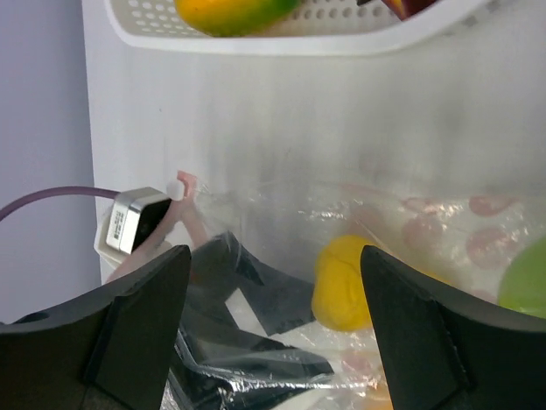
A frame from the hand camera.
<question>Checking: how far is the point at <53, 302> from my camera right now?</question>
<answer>roughly 663 mm</answer>
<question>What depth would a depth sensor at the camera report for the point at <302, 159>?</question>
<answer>roughly 289 mm</answer>
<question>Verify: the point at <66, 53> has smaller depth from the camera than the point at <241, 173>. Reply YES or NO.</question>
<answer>NO</answer>
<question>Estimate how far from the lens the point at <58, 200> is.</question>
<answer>roughly 632 mm</answer>
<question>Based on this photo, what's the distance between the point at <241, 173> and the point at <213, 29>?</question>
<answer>roughly 133 mm</answer>
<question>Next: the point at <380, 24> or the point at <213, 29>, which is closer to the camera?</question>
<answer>the point at <380, 24></answer>
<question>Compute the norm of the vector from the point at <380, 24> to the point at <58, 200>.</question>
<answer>roughly 630 mm</answer>
